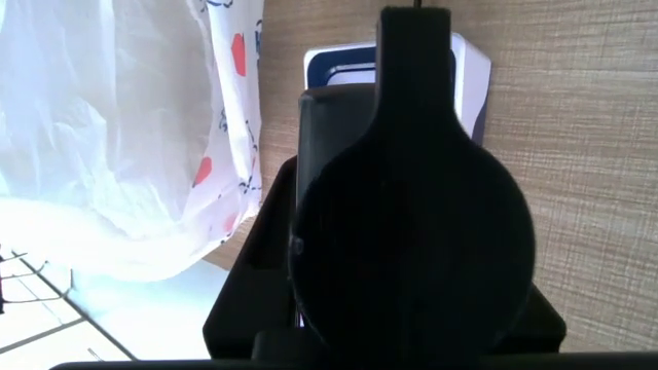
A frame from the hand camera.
- Say the depth of the surface at (204, 57). Measure in centimeters.
- It's roughly 34.1cm from the lens.
- Say the depth of the surface at (459, 17). Measure in centimeters.
- It's roughly 21.3cm from the lens.
- Say the depth of the scanner located at (344, 64). Measure in centimeters.
- It's roughly 18.3cm from the lens.
- Say the depth of the surface at (244, 280). Measure in centimeters.
- It's roughly 7.8cm from the lens.
- Say the depth of the surface at (501, 46). Measure in centimeters.
- It's roughly 20.2cm from the lens.
- Say the depth of the surface at (273, 52). Measure in centimeters.
- It's roughly 29.5cm from the lens.
- If I'm looking through this camera, how far away is the surface at (543, 255)? Measure in centimeters.
- Approximately 19.8cm.
